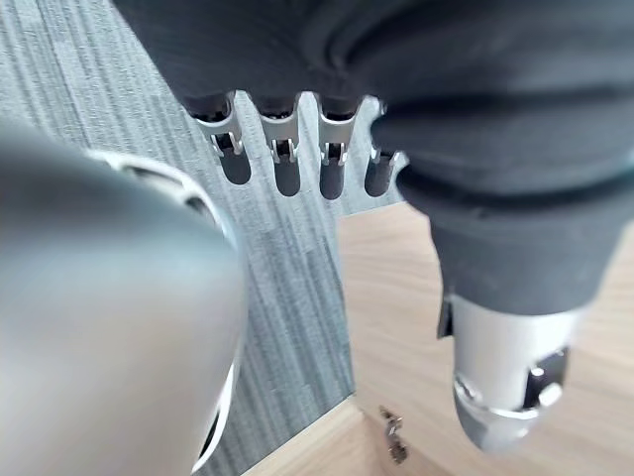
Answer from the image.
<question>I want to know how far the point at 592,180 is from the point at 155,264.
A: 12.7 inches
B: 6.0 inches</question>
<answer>B</answer>
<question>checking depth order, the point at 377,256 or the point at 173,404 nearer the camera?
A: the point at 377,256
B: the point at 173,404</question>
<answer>B</answer>
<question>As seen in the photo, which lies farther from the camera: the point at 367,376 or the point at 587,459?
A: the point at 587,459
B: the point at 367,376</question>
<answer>B</answer>
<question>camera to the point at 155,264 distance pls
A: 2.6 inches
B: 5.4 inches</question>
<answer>B</answer>
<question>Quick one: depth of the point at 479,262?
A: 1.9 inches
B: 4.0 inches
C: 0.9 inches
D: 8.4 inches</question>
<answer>A</answer>
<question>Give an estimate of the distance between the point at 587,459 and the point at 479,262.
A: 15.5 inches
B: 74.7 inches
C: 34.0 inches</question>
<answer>A</answer>
